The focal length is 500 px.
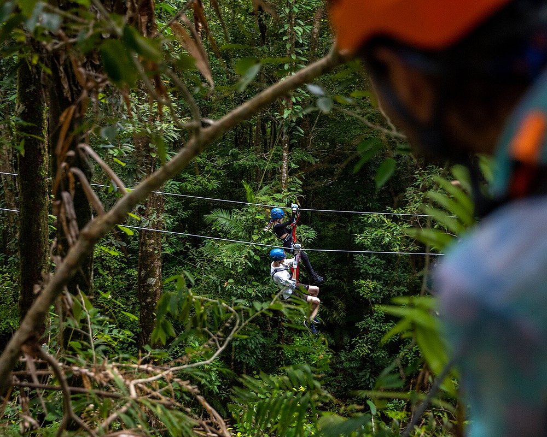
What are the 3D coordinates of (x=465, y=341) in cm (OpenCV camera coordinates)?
(12, 8, 31)

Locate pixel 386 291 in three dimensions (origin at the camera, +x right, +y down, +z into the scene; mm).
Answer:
(2002, 1294, 8789)

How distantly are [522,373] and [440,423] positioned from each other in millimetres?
1694

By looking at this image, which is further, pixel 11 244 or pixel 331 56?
pixel 11 244

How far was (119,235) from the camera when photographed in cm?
830

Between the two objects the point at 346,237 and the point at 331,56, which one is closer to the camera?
the point at 331,56

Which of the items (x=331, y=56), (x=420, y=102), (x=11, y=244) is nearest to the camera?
(x=420, y=102)

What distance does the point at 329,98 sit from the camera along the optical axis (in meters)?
0.99

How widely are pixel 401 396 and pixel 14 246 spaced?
24.0 ft

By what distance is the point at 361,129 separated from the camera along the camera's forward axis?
31.1 feet

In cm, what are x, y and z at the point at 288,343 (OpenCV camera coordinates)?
(25, 211, 834)

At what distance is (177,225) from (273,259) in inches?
148

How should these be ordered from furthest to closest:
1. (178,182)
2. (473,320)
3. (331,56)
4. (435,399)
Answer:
1. (178,182)
2. (435,399)
3. (331,56)
4. (473,320)

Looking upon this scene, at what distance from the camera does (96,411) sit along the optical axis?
1354mm

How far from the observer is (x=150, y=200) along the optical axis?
265 inches

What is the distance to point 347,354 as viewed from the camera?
29.8ft

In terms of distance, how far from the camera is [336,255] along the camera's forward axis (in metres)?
10.5

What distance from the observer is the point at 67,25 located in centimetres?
81

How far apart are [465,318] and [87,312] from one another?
137cm

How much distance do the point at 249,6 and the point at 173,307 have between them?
8.33 meters

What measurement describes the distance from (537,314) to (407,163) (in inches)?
358

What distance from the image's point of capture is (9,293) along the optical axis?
22.5 feet
